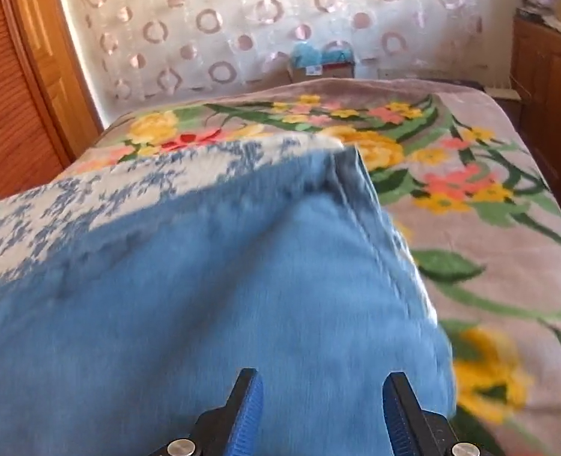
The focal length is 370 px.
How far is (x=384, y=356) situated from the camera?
6.40 inches

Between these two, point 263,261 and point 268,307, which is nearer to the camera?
point 268,307

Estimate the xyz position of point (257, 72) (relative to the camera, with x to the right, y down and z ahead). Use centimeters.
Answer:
(-14.0, -86.4, 193.5)

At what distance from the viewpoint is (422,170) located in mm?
769

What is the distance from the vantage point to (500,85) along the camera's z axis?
167.8cm

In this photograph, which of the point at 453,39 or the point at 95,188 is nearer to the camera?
the point at 95,188

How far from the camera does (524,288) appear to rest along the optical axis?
18.72 inches

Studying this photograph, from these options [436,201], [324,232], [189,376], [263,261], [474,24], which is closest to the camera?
[189,376]

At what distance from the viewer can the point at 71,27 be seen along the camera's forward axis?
1795 mm

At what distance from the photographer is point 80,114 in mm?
2046

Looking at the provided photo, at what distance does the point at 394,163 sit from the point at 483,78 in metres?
1.378

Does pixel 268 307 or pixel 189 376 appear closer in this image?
pixel 189 376

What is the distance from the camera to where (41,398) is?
15.4 cm

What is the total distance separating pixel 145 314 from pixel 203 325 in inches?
1.69

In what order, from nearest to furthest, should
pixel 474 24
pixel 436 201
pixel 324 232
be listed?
pixel 324 232 → pixel 436 201 → pixel 474 24

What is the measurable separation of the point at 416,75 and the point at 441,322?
1680mm

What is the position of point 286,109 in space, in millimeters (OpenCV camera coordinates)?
(14, -383, 1156)

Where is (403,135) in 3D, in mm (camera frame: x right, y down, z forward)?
(314, -249, 910)

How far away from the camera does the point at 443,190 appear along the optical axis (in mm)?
703

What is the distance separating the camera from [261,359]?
0.149 m

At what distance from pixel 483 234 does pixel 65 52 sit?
7.788ft

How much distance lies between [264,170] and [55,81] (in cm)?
221.6

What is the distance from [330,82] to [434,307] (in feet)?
3.182
